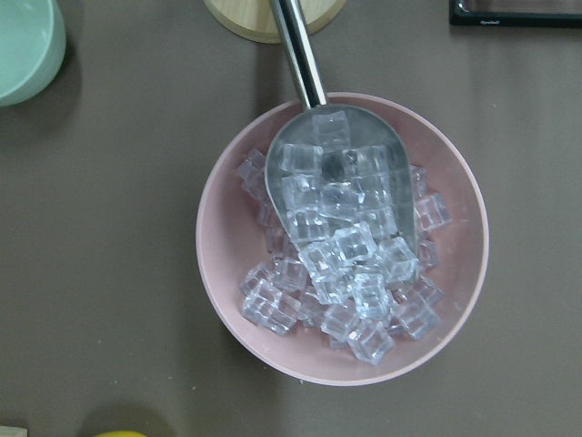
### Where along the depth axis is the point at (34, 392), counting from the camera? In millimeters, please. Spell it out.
Three hundred ninety-one millimetres

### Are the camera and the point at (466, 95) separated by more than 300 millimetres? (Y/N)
Y

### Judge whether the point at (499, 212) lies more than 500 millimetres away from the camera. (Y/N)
N

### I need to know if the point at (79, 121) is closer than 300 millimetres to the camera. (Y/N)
N

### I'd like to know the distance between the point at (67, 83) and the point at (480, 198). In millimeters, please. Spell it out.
Three hundred eighty millimetres

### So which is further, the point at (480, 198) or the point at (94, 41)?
The point at (94, 41)

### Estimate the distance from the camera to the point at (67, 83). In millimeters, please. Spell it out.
Four hundred two millimetres

